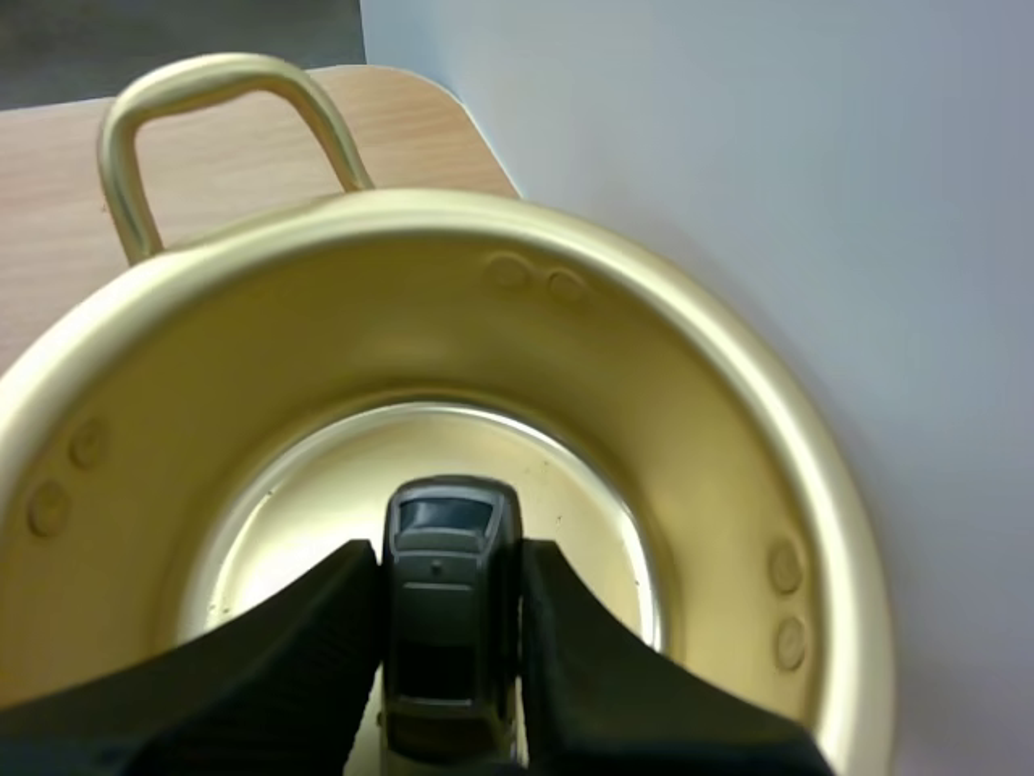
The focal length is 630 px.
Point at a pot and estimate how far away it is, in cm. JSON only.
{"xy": [220, 421], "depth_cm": 15.9}
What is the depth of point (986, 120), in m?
0.095
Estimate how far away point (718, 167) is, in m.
0.151
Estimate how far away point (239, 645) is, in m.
0.073
